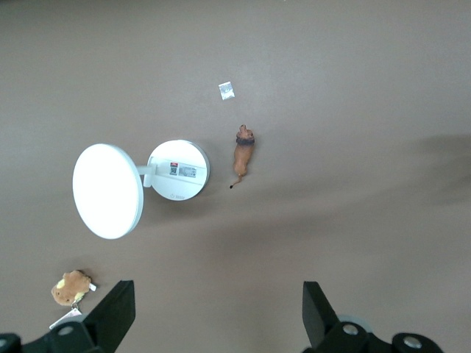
From the wrist camera view, how far is the white stand @ column 176, row 170 from the fingertips?
41.3 centimeters
From the wrist camera view, how far is the lion statue @ column 243, row 154 from the fingertips?
36.9 centimeters
